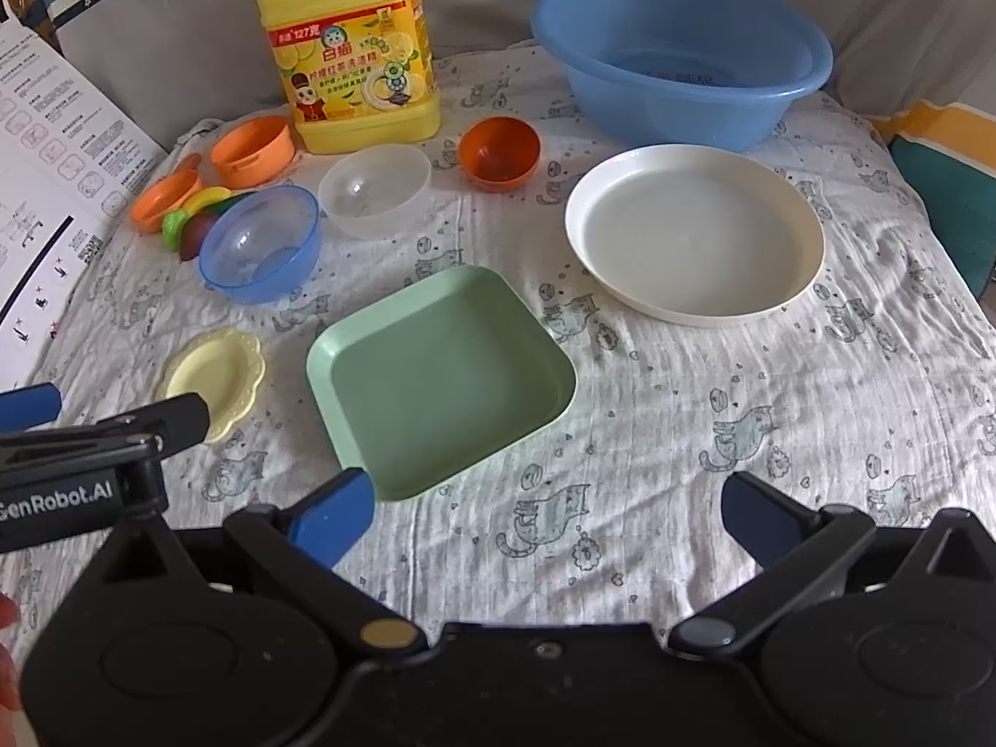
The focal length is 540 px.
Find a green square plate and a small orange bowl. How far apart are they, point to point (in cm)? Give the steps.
Green square plate: at (441, 378), depth ≈ 32.2 cm
Small orange bowl: at (500, 152), depth ≈ 43.0 cm
Gap across the image ≈ 18.2 cm
Depth gap = 43.0 - 32.2 = 10.8 cm
Total distance = √(gap across the image² + depth gap²) = √(18.2² + 10.8²) = 21.2 cm
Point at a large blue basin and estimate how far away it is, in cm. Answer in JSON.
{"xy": [677, 58], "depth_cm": 52.8}
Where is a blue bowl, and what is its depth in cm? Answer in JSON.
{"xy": [259, 242], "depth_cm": 40.2}
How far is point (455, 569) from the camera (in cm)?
25.1
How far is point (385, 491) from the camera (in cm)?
27.9
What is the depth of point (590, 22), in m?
0.487
